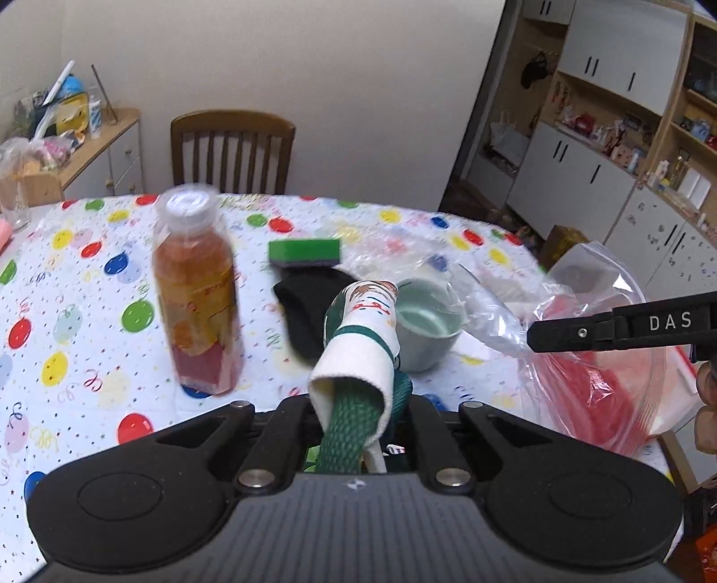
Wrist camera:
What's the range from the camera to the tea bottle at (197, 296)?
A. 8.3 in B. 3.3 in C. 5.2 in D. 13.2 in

A. 8.3 in

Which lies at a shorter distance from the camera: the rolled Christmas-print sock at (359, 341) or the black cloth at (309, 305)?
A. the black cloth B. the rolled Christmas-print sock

B. the rolled Christmas-print sock

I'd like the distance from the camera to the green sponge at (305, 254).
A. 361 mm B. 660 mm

A. 361 mm

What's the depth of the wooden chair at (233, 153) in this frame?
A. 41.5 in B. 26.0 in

A. 41.5 in

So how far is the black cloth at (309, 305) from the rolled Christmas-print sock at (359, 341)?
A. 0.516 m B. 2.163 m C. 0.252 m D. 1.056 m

C. 0.252 m

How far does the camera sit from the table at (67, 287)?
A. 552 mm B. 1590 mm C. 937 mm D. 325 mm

D. 325 mm

